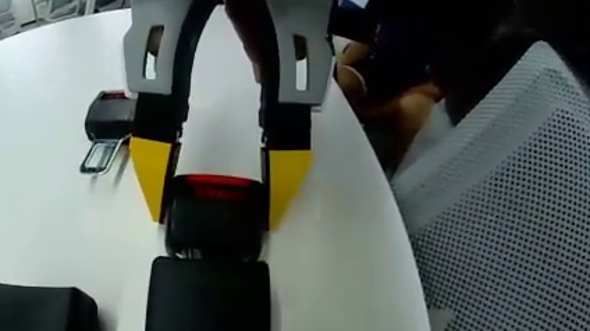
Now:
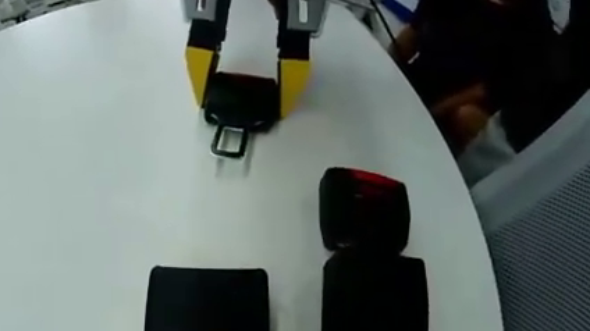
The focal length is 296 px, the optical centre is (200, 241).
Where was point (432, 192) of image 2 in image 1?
[327, 196]
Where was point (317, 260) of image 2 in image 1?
hidden
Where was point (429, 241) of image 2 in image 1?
[312, 252]
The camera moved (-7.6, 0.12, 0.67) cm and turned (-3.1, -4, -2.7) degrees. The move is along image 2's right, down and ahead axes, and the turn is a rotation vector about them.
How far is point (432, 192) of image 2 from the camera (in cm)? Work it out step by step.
Same point in image 1: (327, 196)
Lens distortion: too large to triangulate
Depth by eye ~ 17.4 cm
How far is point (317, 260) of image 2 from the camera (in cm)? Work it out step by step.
Same point in image 1: hidden, so can't triangulate
Depth by eye ~ 15.3 cm
